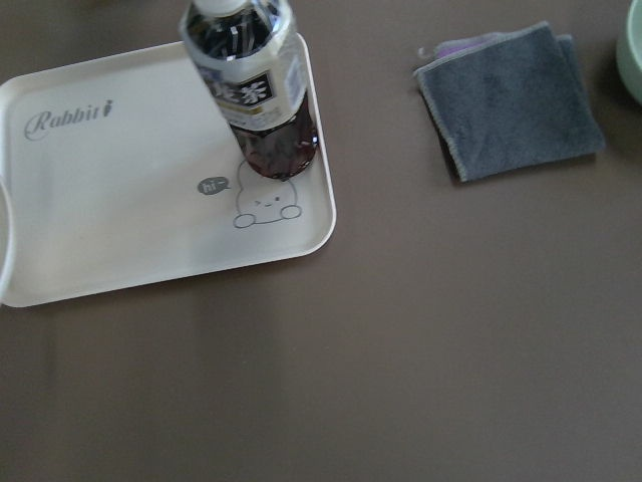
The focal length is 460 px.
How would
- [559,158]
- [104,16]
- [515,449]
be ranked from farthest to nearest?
[104,16], [559,158], [515,449]

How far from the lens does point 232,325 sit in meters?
0.391

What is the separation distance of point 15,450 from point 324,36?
1.489ft

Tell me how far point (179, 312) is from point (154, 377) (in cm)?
5.6

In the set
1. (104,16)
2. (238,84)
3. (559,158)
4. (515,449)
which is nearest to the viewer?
(238,84)

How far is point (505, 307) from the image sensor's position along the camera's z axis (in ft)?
1.225

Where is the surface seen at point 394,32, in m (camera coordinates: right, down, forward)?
(0.068, -0.193, 0.433)

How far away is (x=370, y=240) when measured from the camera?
1.294ft

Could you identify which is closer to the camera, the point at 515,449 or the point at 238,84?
the point at 238,84

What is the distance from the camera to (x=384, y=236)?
394 millimetres

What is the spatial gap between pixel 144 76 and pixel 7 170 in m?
0.158

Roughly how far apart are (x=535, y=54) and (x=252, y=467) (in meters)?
0.423

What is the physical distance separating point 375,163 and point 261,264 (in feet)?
0.438

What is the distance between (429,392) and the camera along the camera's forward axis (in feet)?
1.197

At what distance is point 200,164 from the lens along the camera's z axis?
1.390 ft

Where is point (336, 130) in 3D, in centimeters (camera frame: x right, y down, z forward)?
(1.3, -9.9, 41.8)

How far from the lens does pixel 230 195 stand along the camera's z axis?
415mm

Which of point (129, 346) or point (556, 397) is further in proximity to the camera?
point (129, 346)

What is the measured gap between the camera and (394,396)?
0.367 meters

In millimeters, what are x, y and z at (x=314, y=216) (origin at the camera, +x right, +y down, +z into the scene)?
(-7, -20, 403)

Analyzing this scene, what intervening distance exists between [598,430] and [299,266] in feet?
0.860

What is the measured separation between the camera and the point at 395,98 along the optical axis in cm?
41.8

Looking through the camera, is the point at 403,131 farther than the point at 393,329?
Yes
